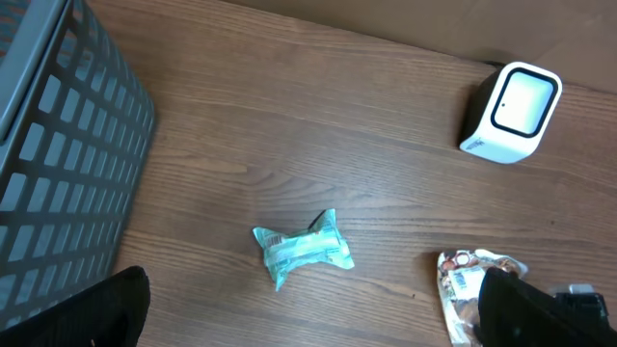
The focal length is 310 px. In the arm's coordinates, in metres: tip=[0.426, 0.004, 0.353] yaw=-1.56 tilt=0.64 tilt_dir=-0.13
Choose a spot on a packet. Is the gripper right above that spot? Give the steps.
Packet: at (315, 245)
Going straight down, the gripper lands at: (283, 243)
Offset right in the image ≈ 0.042 m
Offset up in the image ≈ -0.001 m
Image right, in the arm's axes = (cos(yaw), sin(yaw)) = (cos(-1.56), sin(-1.56)) = (0.011, -1.000)
Image up, in the arm's axes = (-sin(yaw), cos(yaw)) = (1.000, 0.011)
Move = offset right · image right + offset up · image up = 0.042 · (0.011, -1.000) + (-0.001) · (1.000, 0.011) = (-0.001, -0.042) m
New position = tip + move = (0.426, 0.004) + (-0.001, -0.042) = (0.425, -0.038) m
Distance to move = √((-0.001)² + (-0.042)²) = 0.042 m
Lined up (within 0.02 m)? 0.042 ≥ 0.02, so no
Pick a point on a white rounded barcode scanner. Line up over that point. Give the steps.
White rounded barcode scanner: at (513, 104)
Going straight down, the gripper lands at: (283, 243)
Offset right in the image ≈ 0.307 m
Offset up in the image ≈ 0.189 m
Image right, in the arm's axes = (cos(yaw), sin(yaw)) = (cos(-1.56), sin(-1.56)) = (0.011, -1.000)
Image up, in the arm's axes = (-sin(yaw), cos(yaw)) = (1.000, 0.011)
Move = offset right · image right + offset up · image up = 0.307 · (0.011, -1.000) + 0.189 · (1.000, 0.011) = (0.192, -0.305) m
New position = tip + move = (0.426, 0.004) + (0.192, -0.305) = (0.618, -0.301) m
Distance to move = √(0.192² + (-0.305)²) = 0.360 m
Lined up before moving (within 0.02 m)? 0.360 ≥ 0.02, so no
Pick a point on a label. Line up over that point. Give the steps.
Label: at (466, 278)
Going straight down, the gripper lands at: (283, 243)
Offset right in the image ≈ 0.241 m
Offset up in the image ≈ -0.044 m
Image right, in the arm's axes = (cos(yaw), sin(yaw)) = (cos(-1.56), sin(-1.56)) = (0.011, -1.000)
Image up, in the arm's axes = (-sin(yaw), cos(yaw)) = (1.000, 0.011)
Move = offset right · image right + offset up · image up = 0.241 · (0.011, -1.000) + (-0.044) · (1.000, 0.011) = (-0.041, -0.241) m
New position = tip + move = (0.426, 0.004) + (-0.041, -0.241) = (0.385, -0.237) m
Distance to move = √((-0.041)² + (-0.241)²) = 0.244 m
Lined up before moving (within 0.02 m)? 0.244 ≥ 0.02, so no
